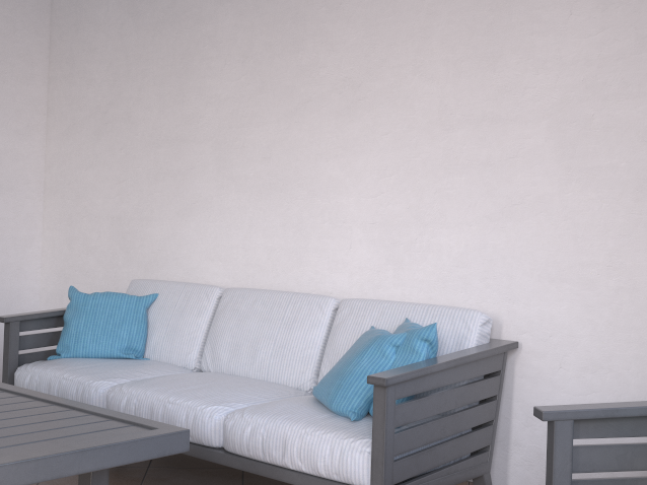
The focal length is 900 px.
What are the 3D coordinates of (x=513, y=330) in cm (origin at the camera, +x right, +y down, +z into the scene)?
(70, 32, 331)

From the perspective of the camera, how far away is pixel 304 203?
3979mm

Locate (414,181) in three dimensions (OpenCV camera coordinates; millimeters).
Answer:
(363, -246, 3604)

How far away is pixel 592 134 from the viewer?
10.3 feet

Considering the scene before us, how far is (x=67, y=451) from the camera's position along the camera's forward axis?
2.14 metres

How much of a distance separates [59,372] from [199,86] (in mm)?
1555

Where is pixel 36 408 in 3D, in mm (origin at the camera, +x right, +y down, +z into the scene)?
(-848, 489, 2653)

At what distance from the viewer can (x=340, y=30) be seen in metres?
3.87

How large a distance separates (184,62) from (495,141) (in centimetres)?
185

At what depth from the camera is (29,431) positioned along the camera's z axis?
2.35m

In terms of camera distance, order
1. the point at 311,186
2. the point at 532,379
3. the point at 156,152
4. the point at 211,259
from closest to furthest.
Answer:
the point at 532,379
the point at 311,186
the point at 211,259
the point at 156,152

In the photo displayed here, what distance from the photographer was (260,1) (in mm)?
4180

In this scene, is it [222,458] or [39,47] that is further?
[39,47]

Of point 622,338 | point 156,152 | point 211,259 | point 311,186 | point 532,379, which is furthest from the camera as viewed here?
point 156,152

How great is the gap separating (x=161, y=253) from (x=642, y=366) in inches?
98.2

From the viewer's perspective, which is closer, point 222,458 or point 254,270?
point 222,458

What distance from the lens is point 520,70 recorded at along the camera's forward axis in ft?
10.9

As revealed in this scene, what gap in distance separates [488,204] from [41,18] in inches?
125

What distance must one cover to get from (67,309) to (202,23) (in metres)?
1.54

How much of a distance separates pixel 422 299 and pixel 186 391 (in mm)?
984

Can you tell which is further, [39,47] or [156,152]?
[39,47]

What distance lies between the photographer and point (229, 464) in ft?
10.2

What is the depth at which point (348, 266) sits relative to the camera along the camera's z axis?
12.5ft
